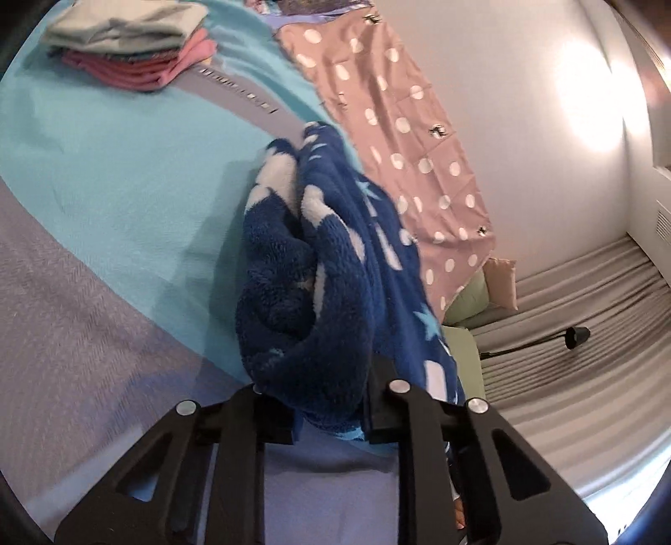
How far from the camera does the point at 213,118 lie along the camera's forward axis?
214 millimetres

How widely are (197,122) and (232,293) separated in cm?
18.6

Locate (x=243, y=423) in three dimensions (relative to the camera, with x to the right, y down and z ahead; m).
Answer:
(-0.025, 0.042, 0.061)

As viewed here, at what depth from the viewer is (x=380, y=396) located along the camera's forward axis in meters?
0.076

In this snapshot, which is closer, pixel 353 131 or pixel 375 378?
pixel 375 378

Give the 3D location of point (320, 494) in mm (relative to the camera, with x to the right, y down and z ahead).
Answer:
(-6, 122, 104)

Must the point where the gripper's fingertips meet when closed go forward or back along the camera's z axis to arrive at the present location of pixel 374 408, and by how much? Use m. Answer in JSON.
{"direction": "back", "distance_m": 0.059}

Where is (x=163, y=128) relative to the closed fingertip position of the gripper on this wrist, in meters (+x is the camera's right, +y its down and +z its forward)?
(-0.150, -0.163, 0.037)

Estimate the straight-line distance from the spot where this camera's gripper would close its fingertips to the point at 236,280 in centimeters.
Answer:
6.3

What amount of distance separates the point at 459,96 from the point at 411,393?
1.332 metres

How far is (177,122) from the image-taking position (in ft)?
0.599

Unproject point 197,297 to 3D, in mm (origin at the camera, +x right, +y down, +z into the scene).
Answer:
(-68, 12, 118)

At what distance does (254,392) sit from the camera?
7.6 cm

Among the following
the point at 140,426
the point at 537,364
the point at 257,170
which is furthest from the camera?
the point at 537,364

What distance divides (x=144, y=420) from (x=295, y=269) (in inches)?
3.50

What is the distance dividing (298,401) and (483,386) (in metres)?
1.447

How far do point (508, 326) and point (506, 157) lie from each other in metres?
1.048

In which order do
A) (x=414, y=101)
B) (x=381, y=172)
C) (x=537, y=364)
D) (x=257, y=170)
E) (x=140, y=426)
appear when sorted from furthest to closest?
(x=537, y=364) → (x=414, y=101) → (x=381, y=172) → (x=257, y=170) → (x=140, y=426)

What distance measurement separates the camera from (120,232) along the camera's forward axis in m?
0.097

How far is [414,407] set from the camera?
0.222ft

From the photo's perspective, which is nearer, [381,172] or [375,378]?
[375,378]

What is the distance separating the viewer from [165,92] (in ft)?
0.637

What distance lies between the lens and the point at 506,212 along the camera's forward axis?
123.2cm

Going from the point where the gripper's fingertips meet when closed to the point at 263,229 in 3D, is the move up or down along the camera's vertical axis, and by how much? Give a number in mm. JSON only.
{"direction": "up", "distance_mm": 53}

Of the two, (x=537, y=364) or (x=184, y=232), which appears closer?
(x=184, y=232)

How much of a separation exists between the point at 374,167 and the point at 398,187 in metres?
0.166

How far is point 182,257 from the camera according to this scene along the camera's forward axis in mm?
121
